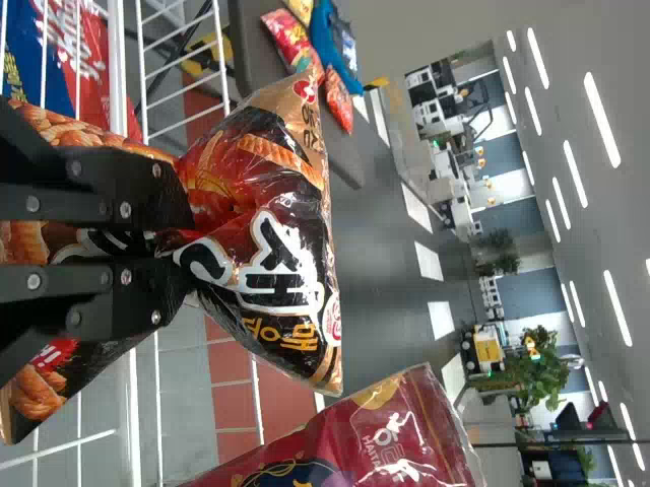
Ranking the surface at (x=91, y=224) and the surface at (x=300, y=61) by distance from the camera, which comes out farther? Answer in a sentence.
That's the surface at (x=300, y=61).

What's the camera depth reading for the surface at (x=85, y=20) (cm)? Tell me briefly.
Depth: 32.1 centimeters.

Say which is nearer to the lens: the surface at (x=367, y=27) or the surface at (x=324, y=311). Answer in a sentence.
The surface at (x=324, y=311) is nearer the lens.

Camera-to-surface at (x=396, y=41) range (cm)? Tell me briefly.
Around 194.9 centimeters.

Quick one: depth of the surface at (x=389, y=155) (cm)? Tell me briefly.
576.4 centimeters, roughly.

